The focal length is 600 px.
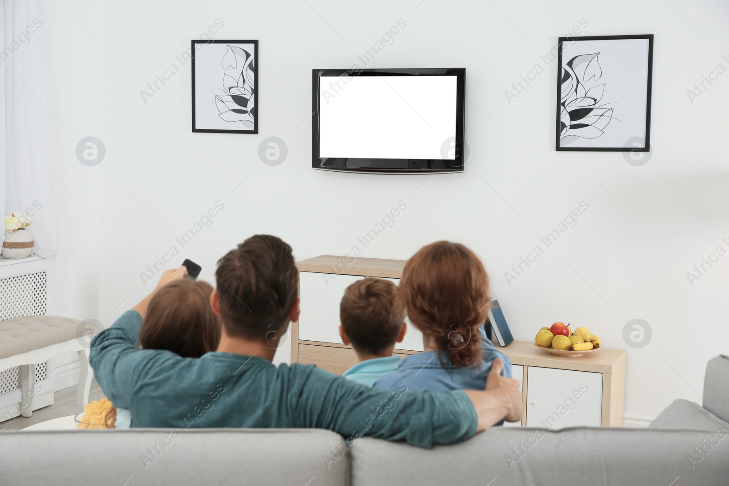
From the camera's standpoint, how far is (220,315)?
1271 millimetres

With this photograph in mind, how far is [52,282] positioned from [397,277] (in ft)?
6.99

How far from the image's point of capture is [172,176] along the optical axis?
3.93 m

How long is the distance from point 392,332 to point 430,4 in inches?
97.7

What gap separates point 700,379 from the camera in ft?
10.2

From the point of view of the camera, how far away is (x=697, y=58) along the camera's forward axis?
3049mm

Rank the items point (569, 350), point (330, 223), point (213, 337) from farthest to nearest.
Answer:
point (330, 223)
point (569, 350)
point (213, 337)

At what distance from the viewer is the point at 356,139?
3.50 meters

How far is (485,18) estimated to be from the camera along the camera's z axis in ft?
11.0

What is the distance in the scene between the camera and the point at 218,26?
3768mm

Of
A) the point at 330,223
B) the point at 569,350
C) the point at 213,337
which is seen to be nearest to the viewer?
the point at 213,337

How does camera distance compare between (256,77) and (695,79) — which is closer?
(695,79)

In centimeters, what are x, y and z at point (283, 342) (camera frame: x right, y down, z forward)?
(-50, 62, 376)

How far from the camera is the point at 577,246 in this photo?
3281mm

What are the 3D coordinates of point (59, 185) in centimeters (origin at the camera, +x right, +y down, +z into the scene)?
(-191, -36, 379)

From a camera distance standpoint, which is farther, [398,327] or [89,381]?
[89,381]

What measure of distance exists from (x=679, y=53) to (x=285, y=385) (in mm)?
2879

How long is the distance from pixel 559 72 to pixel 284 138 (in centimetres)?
163

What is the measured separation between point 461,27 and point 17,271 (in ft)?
9.36

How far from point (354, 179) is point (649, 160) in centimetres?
162

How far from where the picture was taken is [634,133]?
124 inches

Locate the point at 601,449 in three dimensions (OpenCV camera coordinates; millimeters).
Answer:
(434, 380, 1109)

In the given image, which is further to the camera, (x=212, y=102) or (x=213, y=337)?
(x=212, y=102)
